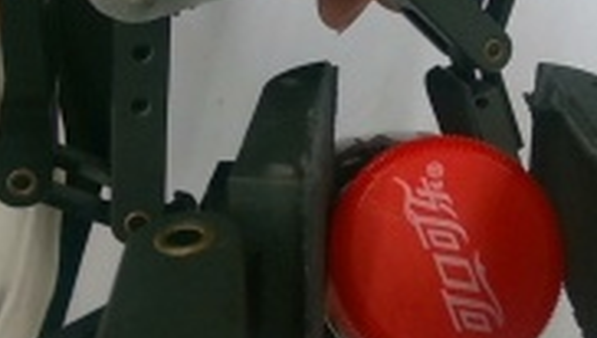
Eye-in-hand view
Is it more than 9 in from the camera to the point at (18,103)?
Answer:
no
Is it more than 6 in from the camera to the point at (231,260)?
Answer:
no
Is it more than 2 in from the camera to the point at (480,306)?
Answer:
yes
